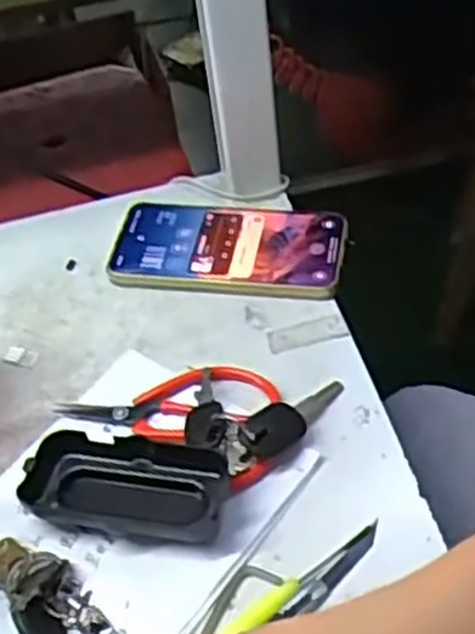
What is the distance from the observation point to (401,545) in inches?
17.72

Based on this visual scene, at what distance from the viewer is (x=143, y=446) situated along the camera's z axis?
0.483m

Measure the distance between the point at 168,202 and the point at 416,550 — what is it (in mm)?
341

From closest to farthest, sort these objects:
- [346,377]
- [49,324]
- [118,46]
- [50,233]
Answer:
[346,377]
[49,324]
[50,233]
[118,46]

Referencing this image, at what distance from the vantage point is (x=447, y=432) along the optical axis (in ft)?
2.116

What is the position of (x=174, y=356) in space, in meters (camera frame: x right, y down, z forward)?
(-0.041, 0.026, 0.559)

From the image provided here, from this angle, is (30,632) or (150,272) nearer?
(30,632)

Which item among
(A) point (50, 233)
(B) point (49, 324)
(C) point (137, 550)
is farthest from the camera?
(A) point (50, 233)

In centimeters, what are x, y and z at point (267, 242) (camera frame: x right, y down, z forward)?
(2.1, -5.2, 60.6)

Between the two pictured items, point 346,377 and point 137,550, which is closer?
point 137,550

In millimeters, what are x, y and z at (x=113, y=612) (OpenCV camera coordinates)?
(-64, 152, 440)

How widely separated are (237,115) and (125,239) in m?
0.119

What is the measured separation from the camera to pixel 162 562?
455 mm

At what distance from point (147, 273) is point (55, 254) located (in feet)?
0.262

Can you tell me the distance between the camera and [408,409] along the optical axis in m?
0.664

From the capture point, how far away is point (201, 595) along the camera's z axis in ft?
1.442

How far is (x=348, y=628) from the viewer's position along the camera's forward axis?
222 millimetres

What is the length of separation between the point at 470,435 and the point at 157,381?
0.252 metres

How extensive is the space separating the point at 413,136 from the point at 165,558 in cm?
135.7

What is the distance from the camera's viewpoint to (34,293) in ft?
2.015

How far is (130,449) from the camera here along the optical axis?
0.488 metres

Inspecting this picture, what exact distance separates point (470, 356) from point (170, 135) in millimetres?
580

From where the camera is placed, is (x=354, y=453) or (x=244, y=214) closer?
(x=354, y=453)
